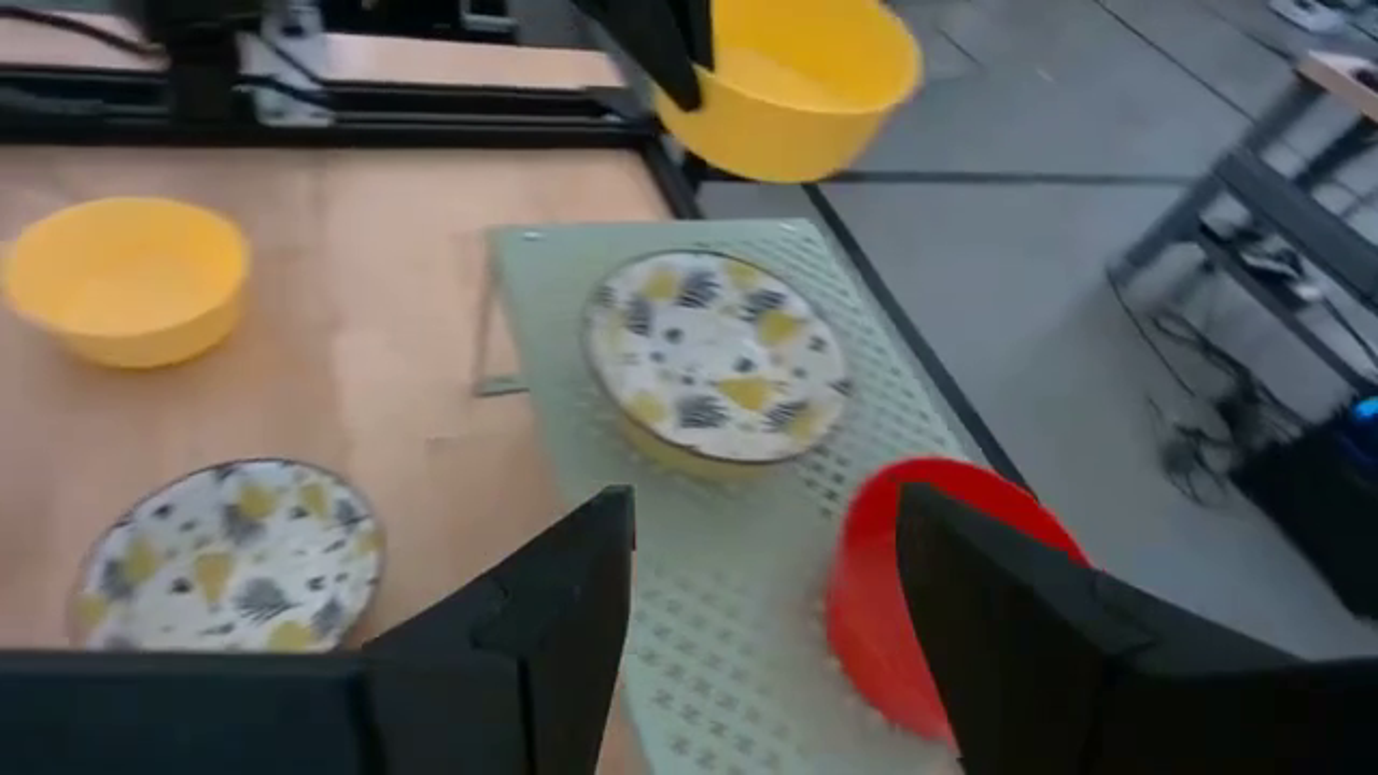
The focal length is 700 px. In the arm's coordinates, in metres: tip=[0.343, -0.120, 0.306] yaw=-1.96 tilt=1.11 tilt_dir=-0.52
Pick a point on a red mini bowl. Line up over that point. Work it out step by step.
Red mini bowl: pixel (873, 642)
Where the gripper would land: below the picture
Offset right in the picture ≈ 0.092 m
Offset up in the picture ≈ 0.044 m
Picture right, in the arm's axes = (cos(yaw), sin(yaw)) = (cos(-1.96), sin(-1.96)) = (-0.379, -0.925)
Picture up, in the arm's axes = (-sin(yaw), cos(yaw)) = (0.925, -0.379)
Move = offset right * picture right + offset up * picture up = 0.092 * (-0.379, -0.925) + 0.044 * (0.925, -0.379) = (0.006, -0.102) m
New position = tip + move = (0.343, -0.120) + (0.006, -0.102) = (0.349, -0.222) m
Length of the move = sqrt(0.006^2 + (-0.102)^2) = 0.102 m
Lined up before the move (within 0.02 m)? 0.102 >= 0.02, so no
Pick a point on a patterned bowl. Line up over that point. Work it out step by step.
Patterned bowl: pixel (237, 562)
Where the gripper would land: below the picture
Offset right in the picture ≈ -0.185 m
Offset up in the picture ≈ 0.117 m
Picture right, in the arm's axes = (cos(yaw), sin(yaw)) = (cos(-1.96), sin(-1.96)) = (-0.379, -0.925)
Picture up, in the arm's axes = (-sin(yaw), cos(yaw)) = (0.925, -0.379)
Move = offset right * picture right + offset up * picture up = -0.185 * (-0.379, -0.925) + 0.117 * (0.925, -0.379) = (0.178, 0.127) m
New position = tip + move = (0.343, -0.120) + (0.178, 0.127) = (0.521, 0.007) m
Length of the move = sqrt(0.178^2 + 0.127^2) = 0.219 m
Lined up before the move (within 0.02 m)? 0.219 >= 0.02, so no
